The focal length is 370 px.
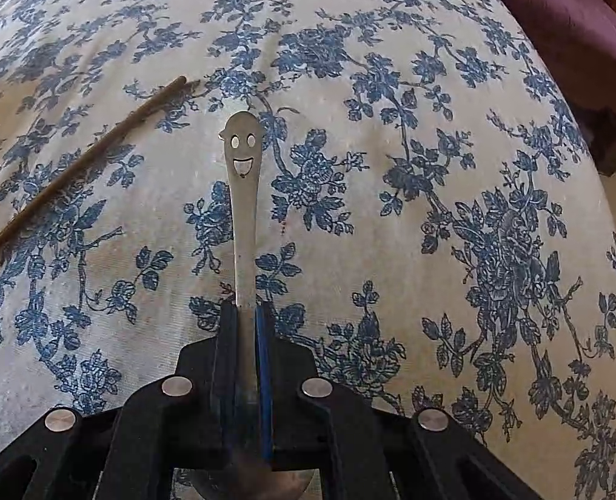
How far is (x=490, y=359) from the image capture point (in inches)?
5.44

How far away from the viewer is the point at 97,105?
0.194 m

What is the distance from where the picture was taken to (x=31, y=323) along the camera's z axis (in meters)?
0.132

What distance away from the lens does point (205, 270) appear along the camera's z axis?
0.150 meters

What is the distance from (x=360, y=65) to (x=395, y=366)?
17.9 cm

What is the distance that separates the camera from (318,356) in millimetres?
137

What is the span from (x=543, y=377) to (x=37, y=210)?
0.852 ft

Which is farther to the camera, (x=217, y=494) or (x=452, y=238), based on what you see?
(x=452, y=238)

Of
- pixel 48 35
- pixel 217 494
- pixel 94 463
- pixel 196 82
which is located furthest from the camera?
pixel 48 35

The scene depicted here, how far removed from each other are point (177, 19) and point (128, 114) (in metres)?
0.117

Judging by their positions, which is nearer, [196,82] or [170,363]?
[170,363]

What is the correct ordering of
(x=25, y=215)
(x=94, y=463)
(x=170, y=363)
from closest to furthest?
1. (x=94, y=463)
2. (x=170, y=363)
3. (x=25, y=215)

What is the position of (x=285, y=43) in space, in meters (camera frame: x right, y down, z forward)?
(-0.011, -0.138, 0.225)

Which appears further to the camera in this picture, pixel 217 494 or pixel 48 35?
pixel 48 35

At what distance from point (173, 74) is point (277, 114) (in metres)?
0.081

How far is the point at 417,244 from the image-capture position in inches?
6.30

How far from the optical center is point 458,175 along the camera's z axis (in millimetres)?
179

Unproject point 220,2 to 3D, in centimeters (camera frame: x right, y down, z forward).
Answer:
(-6.6, -20.6, 25.5)

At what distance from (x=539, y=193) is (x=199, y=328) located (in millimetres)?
186

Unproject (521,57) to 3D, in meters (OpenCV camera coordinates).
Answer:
(0.184, -0.150, 0.242)

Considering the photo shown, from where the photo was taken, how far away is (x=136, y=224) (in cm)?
15.8

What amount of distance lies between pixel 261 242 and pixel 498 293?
0.355 ft

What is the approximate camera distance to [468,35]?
0.814 feet
